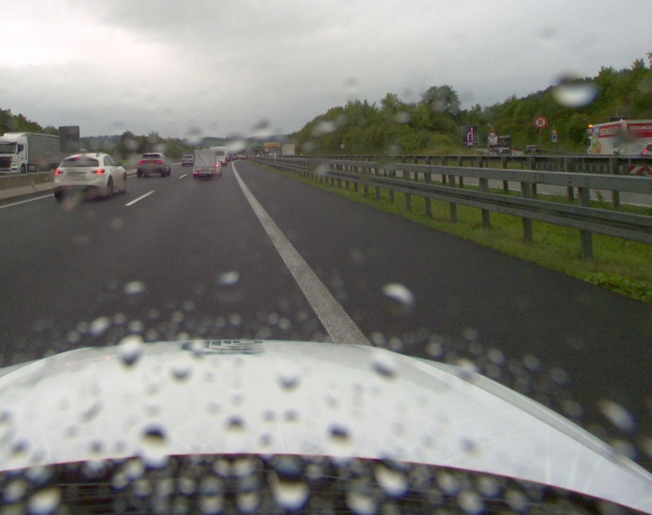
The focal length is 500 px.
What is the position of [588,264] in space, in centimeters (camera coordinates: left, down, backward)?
(-334, 0, -772)

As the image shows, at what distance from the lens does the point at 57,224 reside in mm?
10251

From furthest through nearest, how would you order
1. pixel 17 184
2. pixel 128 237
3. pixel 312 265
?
pixel 17 184 → pixel 128 237 → pixel 312 265

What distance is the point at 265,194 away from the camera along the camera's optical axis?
1838 cm

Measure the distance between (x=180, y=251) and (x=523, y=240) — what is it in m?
5.82

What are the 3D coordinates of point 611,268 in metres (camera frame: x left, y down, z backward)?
(-3.52, 0.04, -7.56)

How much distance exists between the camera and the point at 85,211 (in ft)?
41.5

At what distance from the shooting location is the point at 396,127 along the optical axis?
2674 inches

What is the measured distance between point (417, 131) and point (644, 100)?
29.0 metres

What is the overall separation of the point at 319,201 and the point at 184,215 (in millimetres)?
5022

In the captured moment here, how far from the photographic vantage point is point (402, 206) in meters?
15.0

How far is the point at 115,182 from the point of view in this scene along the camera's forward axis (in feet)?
56.3

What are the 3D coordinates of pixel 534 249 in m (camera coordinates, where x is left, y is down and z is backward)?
(-3.08, -0.21, -8.72)

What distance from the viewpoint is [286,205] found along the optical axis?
14.8m

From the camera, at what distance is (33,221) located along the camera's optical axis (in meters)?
10.5

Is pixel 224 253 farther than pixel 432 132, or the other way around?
pixel 432 132

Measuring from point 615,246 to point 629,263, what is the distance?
219 cm

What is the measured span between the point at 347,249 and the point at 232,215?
484 centimetres

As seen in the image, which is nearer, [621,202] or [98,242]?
[98,242]

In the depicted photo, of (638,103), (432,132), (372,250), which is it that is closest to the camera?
(372,250)

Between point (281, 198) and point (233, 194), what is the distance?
227cm

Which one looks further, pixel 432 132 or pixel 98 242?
pixel 432 132

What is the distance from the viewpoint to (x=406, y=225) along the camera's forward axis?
426 inches
